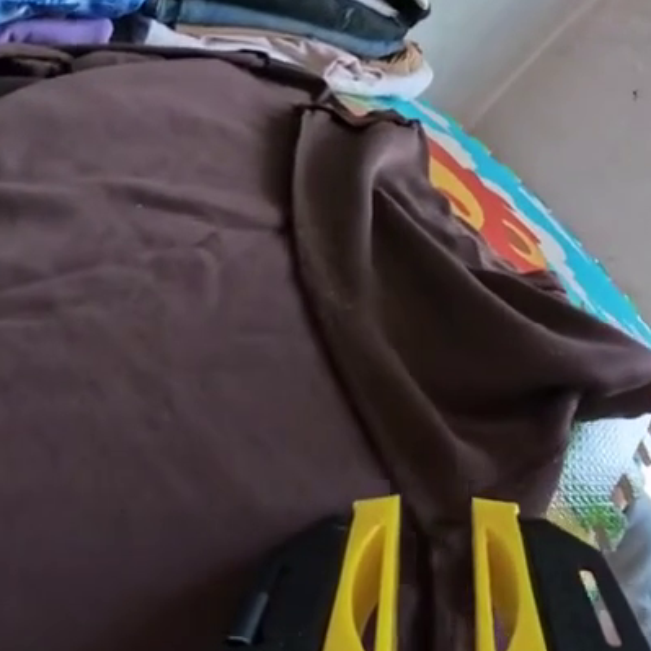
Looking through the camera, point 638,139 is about 1.33 metres away.
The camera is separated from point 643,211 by 1.36 metres.
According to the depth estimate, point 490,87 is 1.53 metres from the camera.
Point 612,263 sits 1.46 metres from the camera.
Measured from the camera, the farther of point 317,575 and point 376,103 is point 376,103.
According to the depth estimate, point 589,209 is 1.48 metres from the camera.
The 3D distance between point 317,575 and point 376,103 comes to 0.81 metres.
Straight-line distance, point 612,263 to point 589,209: 0.21 metres.
